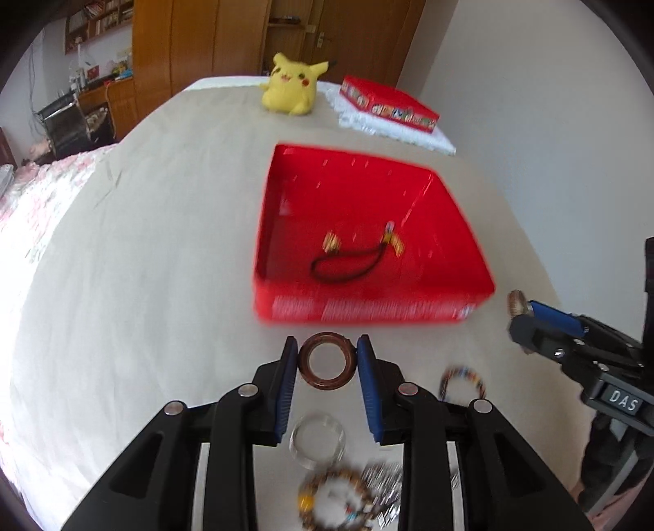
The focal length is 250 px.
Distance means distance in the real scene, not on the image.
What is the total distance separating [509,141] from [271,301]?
55.65 inches

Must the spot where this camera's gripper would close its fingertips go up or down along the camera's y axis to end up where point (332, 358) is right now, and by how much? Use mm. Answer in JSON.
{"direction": "down", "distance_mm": 40}

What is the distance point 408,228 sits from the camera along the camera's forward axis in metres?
0.356

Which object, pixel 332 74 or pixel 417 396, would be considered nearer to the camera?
pixel 417 396

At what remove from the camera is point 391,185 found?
376 millimetres

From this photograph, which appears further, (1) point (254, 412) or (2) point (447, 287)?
(2) point (447, 287)

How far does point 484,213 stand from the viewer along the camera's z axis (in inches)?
17.82

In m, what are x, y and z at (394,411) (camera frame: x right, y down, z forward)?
(0.022, 0.043, 0.070)

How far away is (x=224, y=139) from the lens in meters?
0.402

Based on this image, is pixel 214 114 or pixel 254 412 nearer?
pixel 254 412

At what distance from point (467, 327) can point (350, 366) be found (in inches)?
9.35

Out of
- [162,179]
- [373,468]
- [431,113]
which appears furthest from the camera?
[431,113]

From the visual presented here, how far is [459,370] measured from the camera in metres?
0.242

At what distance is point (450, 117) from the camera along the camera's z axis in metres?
1.335

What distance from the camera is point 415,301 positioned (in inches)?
8.62

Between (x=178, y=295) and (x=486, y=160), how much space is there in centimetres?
152.7

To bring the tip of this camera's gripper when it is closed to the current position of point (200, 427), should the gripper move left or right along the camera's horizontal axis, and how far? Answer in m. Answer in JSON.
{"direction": "left", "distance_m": 0.040}

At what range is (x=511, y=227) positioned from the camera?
0.463m

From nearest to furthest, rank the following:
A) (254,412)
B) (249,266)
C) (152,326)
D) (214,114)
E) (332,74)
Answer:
(254,412) < (152,326) < (249,266) < (214,114) < (332,74)

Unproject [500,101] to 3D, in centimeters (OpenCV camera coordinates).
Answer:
(95.3, -97.1, 86.1)

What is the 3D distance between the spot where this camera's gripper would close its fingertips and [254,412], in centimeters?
6.6

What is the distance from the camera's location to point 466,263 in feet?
0.932

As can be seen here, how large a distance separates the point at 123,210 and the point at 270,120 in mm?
378

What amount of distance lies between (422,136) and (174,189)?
0.608m

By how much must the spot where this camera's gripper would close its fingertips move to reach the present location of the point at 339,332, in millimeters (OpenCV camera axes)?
(12, 19, 115)

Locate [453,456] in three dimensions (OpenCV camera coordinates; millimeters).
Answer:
(131, 185, 187)

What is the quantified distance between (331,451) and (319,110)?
2.363 feet
